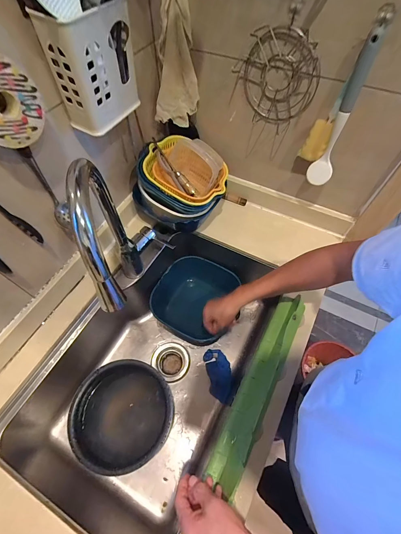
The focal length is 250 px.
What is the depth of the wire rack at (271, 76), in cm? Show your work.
Opposite edges: (277, 25), (277, 126)
Real size ~ 20.9 cm
Size in the image = 126 - 25 = 101 px
Depth = focal length * real size / size in the image = 250 * 20.9 / 101 = 51.7 cm
